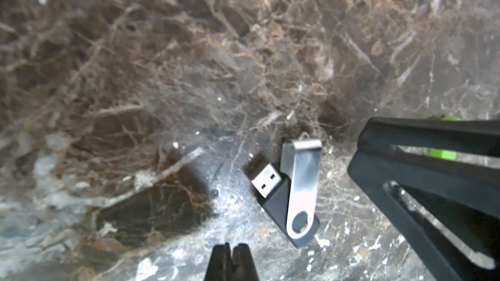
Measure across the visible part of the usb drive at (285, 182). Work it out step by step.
True size ~ 4.3 cm
Edges: (284, 234), (286, 142)
Size in pixels = sqrt((286 - 284)**2 + (234 - 142)**2) = 92 px
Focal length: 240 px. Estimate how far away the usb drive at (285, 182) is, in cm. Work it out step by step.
Distance from the camera = focal length * true size / size in pixels = 240 * 4.3 / 92 = 11.2 cm
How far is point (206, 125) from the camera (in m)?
0.096
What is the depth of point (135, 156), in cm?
8.7
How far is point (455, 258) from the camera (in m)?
0.091
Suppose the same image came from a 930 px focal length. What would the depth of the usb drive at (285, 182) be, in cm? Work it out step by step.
Distance from the camera = focal length * true size / size in pixels = 930 * 4.3 / 92 = 43.5 cm
